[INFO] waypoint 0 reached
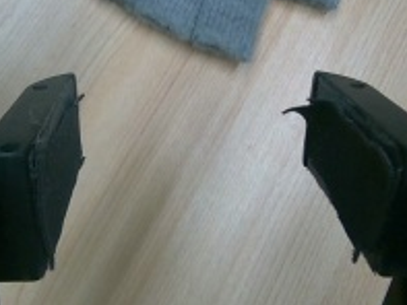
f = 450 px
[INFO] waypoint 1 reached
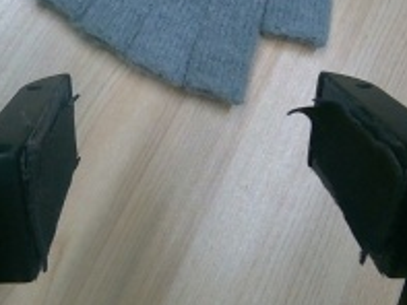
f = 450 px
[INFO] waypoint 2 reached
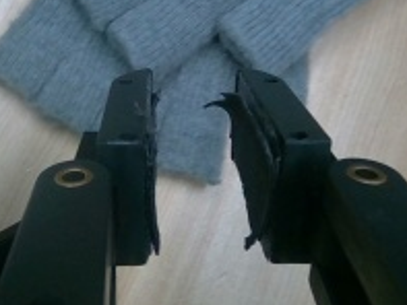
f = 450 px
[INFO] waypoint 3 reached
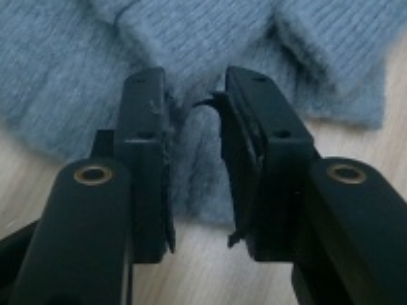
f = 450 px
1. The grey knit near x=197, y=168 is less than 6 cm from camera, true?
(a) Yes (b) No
(b) No
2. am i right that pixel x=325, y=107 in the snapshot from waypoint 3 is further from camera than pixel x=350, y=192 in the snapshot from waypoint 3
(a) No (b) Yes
(b) Yes
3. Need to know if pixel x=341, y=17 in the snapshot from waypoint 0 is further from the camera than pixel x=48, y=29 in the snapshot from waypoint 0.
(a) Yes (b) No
(a) Yes
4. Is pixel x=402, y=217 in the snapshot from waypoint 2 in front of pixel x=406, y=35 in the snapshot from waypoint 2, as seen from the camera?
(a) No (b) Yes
(b) Yes
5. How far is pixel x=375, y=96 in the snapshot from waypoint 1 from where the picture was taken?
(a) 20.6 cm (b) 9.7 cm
(b) 9.7 cm
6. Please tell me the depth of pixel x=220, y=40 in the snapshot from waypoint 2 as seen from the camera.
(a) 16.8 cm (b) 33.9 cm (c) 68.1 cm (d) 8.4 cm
(a) 16.8 cm
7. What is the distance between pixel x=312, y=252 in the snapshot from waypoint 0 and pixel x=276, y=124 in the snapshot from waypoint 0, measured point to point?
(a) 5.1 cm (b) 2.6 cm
(a) 5.1 cm
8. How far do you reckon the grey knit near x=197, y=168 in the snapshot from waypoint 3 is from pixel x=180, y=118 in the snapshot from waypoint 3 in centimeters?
1.2 cm
